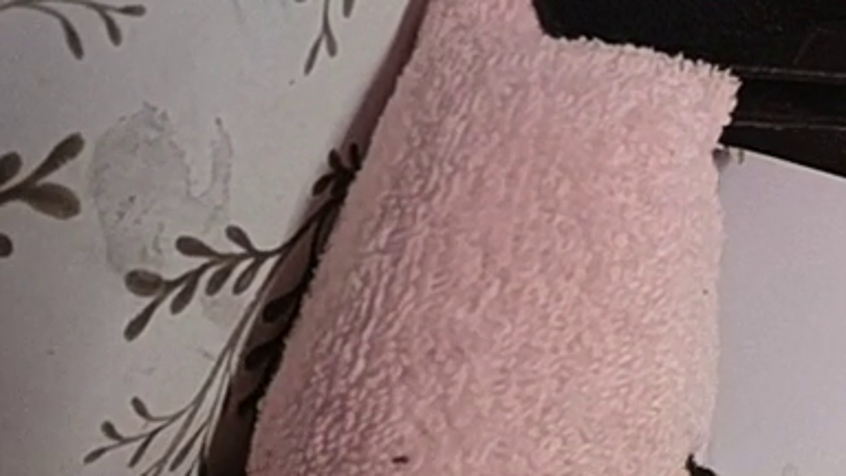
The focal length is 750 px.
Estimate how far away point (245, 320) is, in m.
0.10
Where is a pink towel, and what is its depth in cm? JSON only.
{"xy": [487, 408], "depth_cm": 8.3}
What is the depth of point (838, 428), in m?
0.52
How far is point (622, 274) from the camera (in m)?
0.10
